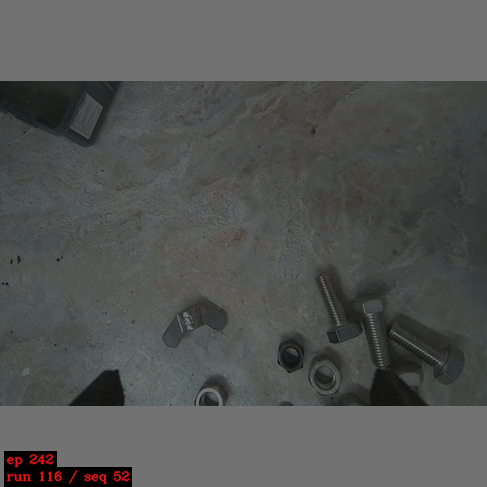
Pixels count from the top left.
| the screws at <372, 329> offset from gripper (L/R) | right: 10.2cm |
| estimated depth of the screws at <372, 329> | 24.1cm |
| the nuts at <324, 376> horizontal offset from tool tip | right: 6.8cm |
